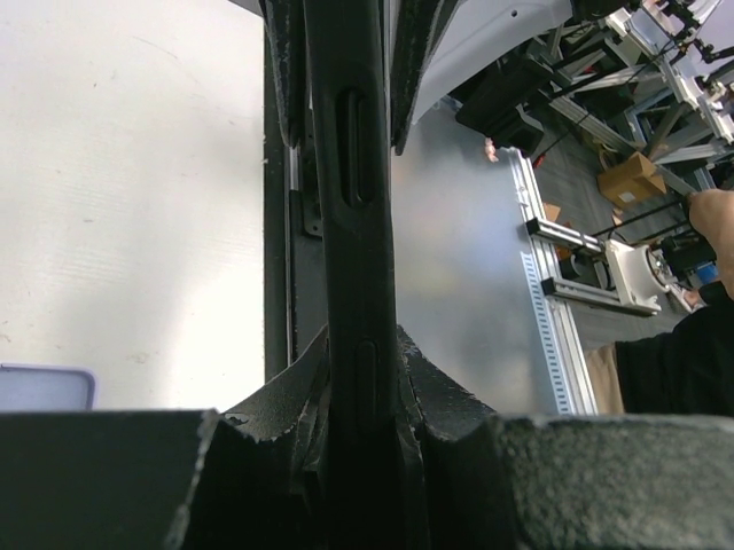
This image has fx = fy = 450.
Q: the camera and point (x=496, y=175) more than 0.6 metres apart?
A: yes
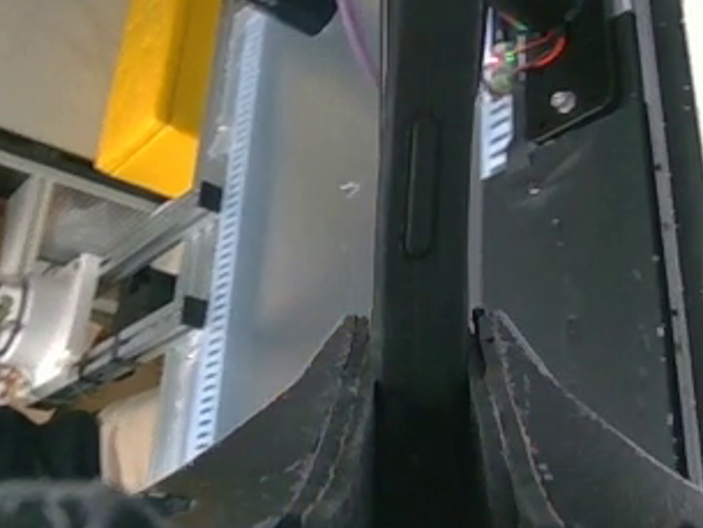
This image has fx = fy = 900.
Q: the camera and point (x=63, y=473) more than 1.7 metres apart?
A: no
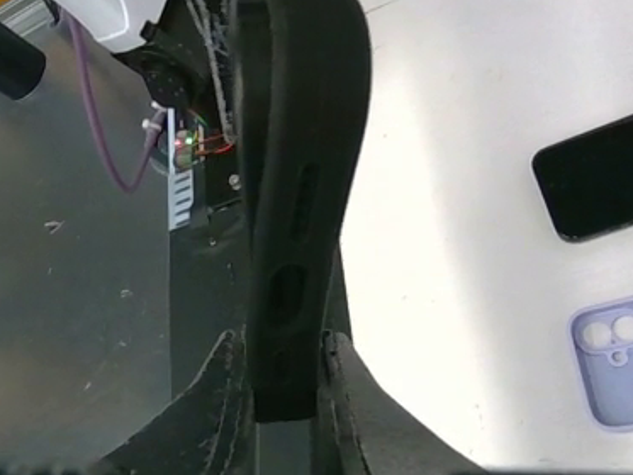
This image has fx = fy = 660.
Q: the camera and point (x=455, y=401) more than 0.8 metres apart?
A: no
